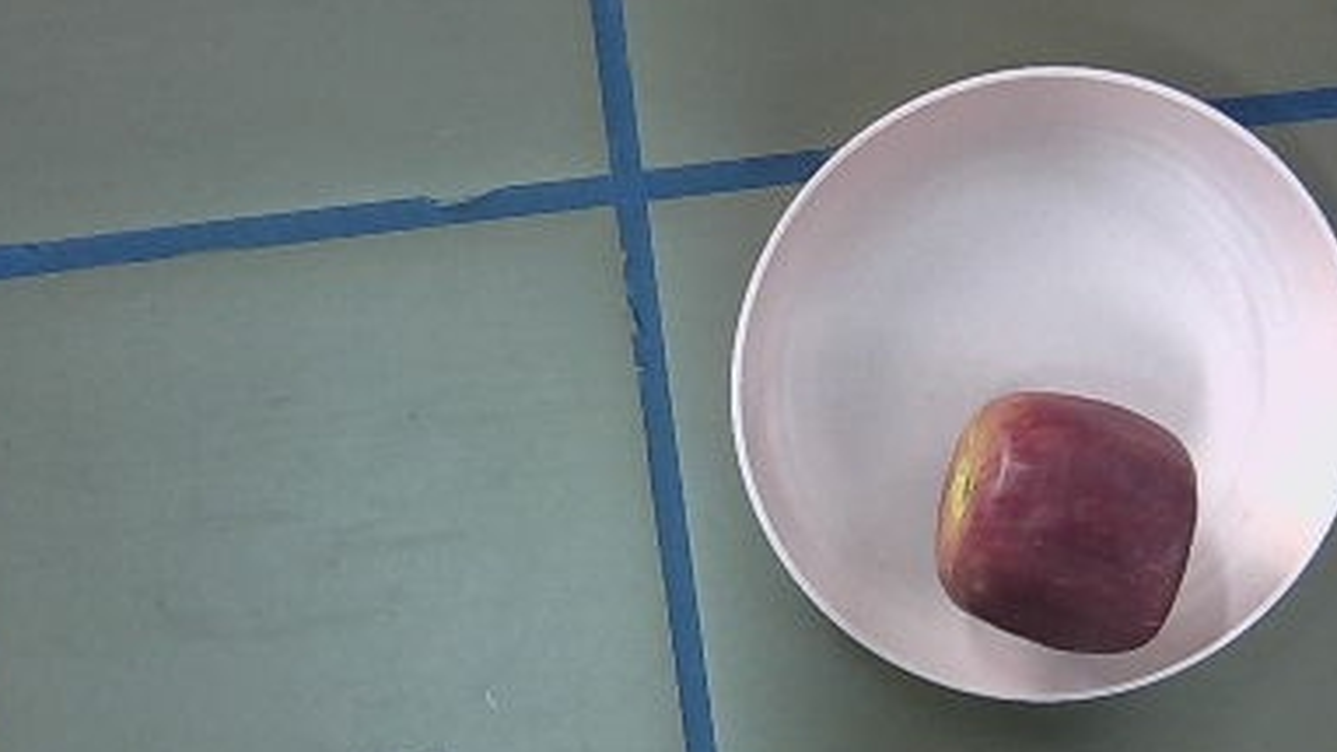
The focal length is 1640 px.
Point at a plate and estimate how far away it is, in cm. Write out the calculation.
Pixel: (1079, 232)
Endpoints: (1051, 68), (1051, 701)
Size in pixels = 701 − 68 = 633 px
Real size ≈ 19.5 cm
Depth = focal length × real size / size in pixels = 1640 × 19.5 / 633 = 50.5 cm
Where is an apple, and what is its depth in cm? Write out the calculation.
Pixel: (1072, 519)
Endpoints: (942, 491), (1186, 552)
Size in pixels = √((1186 − 942)² + (552 − 491)²) = 252 px
Real size ≈ 7.2 cm
Depth = focal length × real size / size in pixels = 1640 × 7.2 / 252 = 46.9 cm
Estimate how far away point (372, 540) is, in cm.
52.7
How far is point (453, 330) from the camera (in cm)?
51.8
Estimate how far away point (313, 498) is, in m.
0.524
